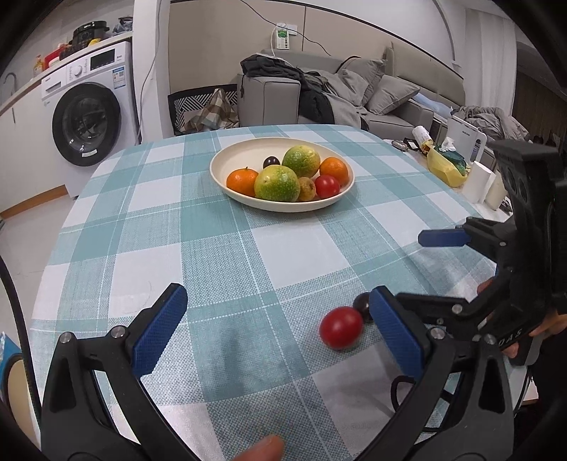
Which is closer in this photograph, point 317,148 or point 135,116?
point 317,148

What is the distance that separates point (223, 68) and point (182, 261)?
149.9cm

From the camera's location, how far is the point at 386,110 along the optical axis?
1.230 meters

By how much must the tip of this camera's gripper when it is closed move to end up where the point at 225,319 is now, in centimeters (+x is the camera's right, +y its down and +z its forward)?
(-3.9, 3.9, 2.0)

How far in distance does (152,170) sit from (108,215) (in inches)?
4.80

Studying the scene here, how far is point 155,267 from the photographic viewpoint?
0.587 feet

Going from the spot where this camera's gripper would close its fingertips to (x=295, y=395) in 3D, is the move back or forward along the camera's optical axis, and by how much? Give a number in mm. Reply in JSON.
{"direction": "back", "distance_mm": 21}

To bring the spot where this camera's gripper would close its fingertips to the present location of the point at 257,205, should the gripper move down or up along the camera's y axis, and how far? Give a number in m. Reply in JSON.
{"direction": "up", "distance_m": 0.053}

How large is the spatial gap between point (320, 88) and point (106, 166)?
1087mm

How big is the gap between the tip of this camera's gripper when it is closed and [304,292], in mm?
55

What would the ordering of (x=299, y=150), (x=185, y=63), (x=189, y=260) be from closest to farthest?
1. (x=189, y=260)
2. (x=299, y=150)
3. (x=185, y=63)

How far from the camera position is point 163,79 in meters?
0.915

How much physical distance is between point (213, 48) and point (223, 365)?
159.8 centimetres

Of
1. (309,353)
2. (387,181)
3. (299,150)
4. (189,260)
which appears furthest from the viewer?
(387,181)

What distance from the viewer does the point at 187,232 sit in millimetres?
218

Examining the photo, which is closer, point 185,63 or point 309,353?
point 309,353

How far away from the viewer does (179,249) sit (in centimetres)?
19.8

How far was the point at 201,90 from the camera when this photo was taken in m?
1.241

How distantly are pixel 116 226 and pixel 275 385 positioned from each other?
0.244 metres

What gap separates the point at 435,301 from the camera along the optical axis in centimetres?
10.9

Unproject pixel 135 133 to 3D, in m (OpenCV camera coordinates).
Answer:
(-0.728, -0.454, 0.869)

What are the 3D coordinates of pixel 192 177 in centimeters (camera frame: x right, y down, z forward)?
(-12.6, -6.7, 30.3)

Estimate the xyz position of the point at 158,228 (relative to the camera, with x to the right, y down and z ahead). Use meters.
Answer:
(-0.134, 0.007, 0.218)

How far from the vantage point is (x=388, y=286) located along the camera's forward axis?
178 mm

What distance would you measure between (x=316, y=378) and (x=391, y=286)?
0.361 ft

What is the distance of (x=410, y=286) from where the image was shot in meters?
0.177

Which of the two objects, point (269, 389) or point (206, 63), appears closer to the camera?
point (269, 389)
